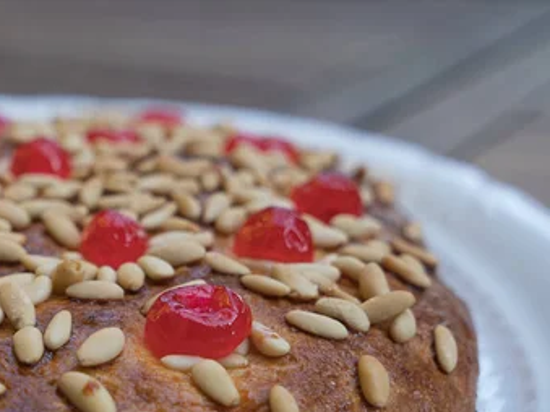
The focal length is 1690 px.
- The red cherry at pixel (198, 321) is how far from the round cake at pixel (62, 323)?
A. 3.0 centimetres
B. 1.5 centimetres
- A. 3.0 centimetres
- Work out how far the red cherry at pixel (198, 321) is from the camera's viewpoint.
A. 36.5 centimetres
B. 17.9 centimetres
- A. 36.5 centimetres
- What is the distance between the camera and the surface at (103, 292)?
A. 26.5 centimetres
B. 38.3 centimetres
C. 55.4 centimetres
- B. 38.3 centimetres
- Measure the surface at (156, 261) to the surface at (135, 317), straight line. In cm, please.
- 2.3 centimetres
